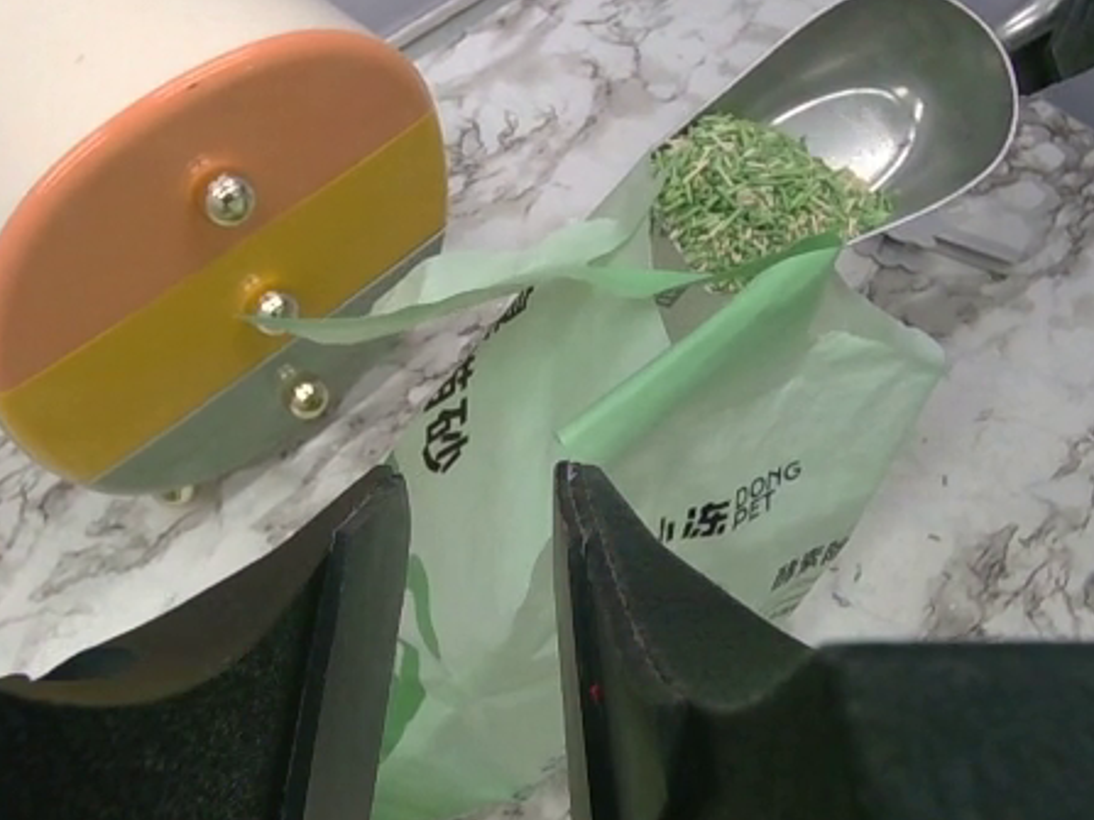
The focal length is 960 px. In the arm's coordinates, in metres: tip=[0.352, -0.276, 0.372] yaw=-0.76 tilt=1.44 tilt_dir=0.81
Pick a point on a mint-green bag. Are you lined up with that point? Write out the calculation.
Mint-green bag: pixel (747, 432)
Spot straight below the gripper: (498, 777)
Gap right in the picture ≈ 0.073 m
Gap up in the picture ≈ 0.070 m
Picture right, in the arm's axes = (cos(yaw), sin(yaw)) = (cos(-0.76), sin(-0.76)) = (0.725, -0.689)
Picture up, in the arm's axes = (-sin(yaw), cos(yaw)) = (0.689, 0.725)
Move = gap right * picture right + gap up * picture up = 0.073 * (0.725, -0.689) + 0.070 * (0.689, 0.725) = (0.101, 0.000) m
New position = tip + move = (0.352, -0.276) + (0.101, 0.000) = (0.453, -0.276) m
Length of the move = sqrt(0.101^2 + 0.000^2) = 0.101 m
Lined up (within 0.02 m)? 0.101 >= 0.02, so no
